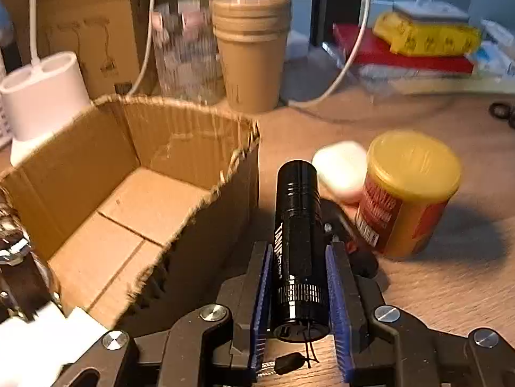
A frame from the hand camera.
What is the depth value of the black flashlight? 102 mm
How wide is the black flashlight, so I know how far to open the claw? 18 mm
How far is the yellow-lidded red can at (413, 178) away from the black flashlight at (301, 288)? 94 mm
